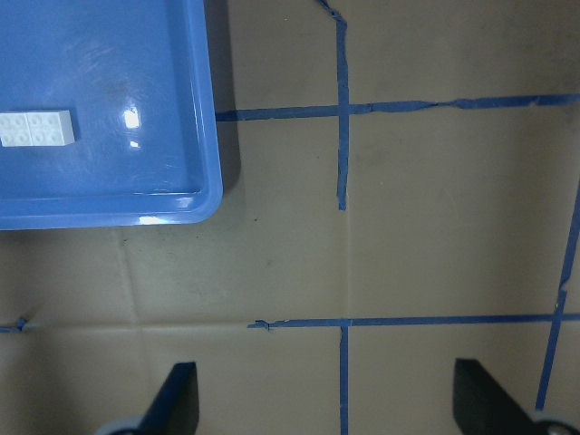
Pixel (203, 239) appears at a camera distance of 18 inches.
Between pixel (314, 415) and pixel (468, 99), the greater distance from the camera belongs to pixel (314, 415).
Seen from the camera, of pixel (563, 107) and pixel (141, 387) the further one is pixel (141, 387).
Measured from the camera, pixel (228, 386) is 21 inches away.
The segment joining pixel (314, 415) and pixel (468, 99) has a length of 16 inches.
